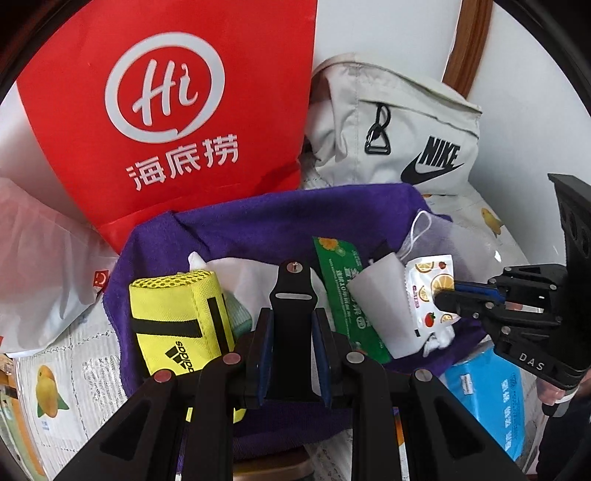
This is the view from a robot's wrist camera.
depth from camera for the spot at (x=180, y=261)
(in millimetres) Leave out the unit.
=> 192
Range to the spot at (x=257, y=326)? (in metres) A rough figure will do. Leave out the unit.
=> 0.10
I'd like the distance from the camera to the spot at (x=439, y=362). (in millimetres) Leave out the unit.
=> 145
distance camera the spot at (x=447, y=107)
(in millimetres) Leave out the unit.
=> 216
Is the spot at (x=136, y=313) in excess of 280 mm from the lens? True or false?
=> false
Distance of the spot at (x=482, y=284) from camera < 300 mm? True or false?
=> true
